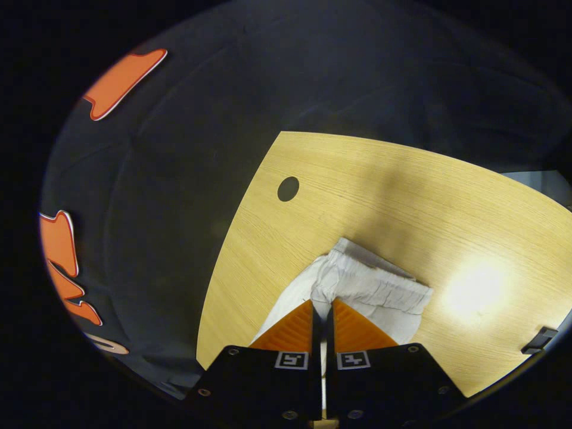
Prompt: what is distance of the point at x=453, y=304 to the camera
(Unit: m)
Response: 0.13 meters

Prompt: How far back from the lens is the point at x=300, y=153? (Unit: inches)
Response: 15 inches

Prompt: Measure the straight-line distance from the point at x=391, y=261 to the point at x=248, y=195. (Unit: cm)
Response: 35 centimeters

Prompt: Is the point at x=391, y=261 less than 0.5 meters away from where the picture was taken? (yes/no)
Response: yes

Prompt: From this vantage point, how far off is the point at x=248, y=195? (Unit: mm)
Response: 452 millimeters

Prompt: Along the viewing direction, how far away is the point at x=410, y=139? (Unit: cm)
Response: 45 centimeters

